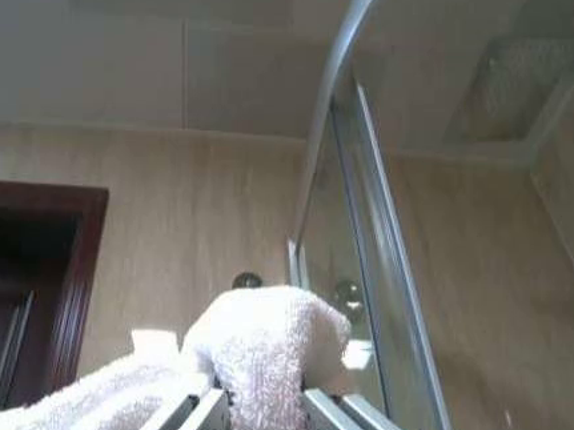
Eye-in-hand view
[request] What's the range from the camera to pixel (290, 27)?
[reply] 126cm.
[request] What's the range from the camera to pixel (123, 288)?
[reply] 115cm.
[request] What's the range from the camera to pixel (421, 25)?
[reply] 126cm.
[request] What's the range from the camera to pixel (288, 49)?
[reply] 130cm.
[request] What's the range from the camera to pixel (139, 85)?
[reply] 136cm.
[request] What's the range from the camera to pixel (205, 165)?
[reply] 143cm.
